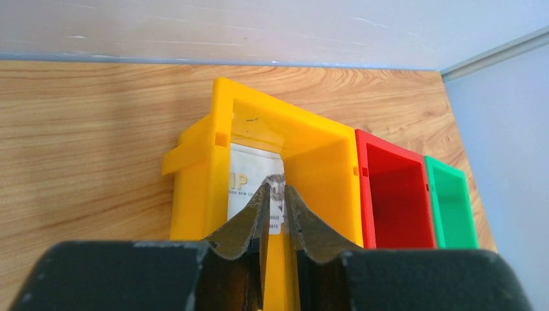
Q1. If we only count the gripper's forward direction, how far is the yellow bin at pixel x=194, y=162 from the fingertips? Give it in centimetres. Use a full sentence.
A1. Ignoring sideways offset, the yellow bin at pixel x=194, y=162 is ahead of the fingertips along the gripper's pointing direction by 1.4 centimetres.

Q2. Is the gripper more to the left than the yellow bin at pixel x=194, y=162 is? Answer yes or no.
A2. No.

